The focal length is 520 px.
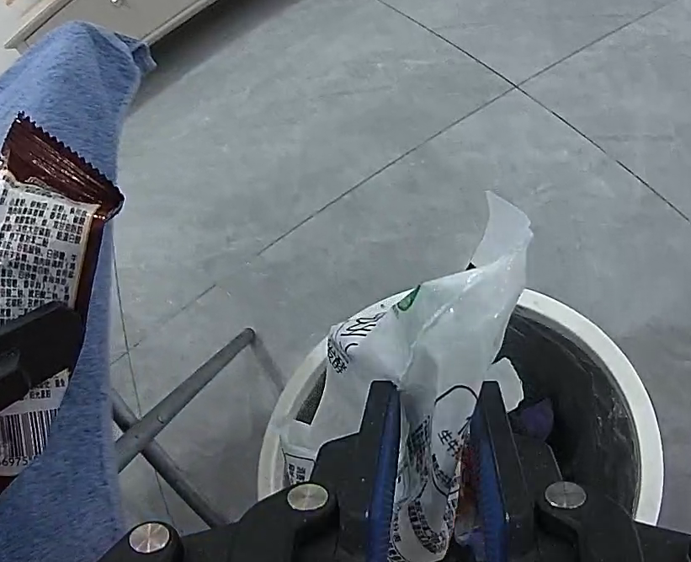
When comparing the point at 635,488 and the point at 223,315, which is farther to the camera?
the point at 223,315

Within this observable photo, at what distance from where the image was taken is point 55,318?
4.88 inches

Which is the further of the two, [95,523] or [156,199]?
[156,199]

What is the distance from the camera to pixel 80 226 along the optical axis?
127 mm

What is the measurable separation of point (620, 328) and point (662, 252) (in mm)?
121

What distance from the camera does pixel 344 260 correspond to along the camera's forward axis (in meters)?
0.749

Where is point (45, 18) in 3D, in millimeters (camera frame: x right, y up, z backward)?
(-844, 680, -1093)

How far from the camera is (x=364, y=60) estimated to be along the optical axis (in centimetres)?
100.5

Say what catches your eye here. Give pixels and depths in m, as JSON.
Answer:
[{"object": "bin", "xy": [610, 346], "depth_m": 0.277}, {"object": "grey metal leg", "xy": [189, 397], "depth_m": 0.477}, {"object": "crumpled white plastic bag", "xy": [442, 346], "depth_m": 0.099}]

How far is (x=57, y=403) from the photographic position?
13.0 cm

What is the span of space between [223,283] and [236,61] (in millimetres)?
701

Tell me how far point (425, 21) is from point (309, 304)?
0.685m

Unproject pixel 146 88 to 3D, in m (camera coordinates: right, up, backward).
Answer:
(-0.614, 0.558, -1.393)

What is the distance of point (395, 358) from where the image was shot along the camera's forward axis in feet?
0.375

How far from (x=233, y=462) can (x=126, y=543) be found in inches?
24.81

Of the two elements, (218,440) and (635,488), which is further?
(218,440)

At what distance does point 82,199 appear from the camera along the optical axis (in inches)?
5.36

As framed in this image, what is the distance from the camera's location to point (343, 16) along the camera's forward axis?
1153 millimetres
